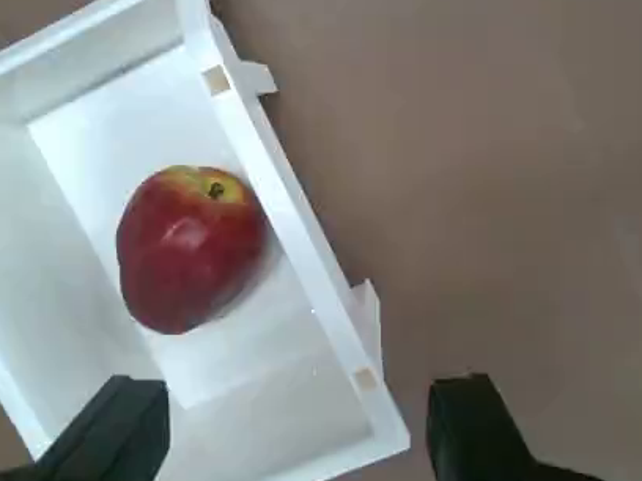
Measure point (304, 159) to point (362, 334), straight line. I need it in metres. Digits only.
0.118
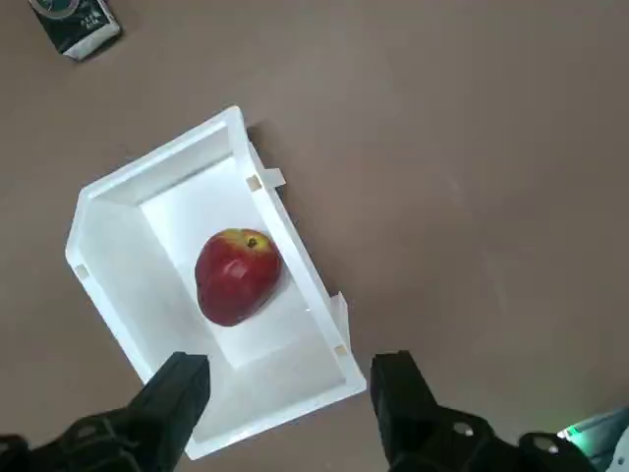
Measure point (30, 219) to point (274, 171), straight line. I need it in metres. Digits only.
0.259
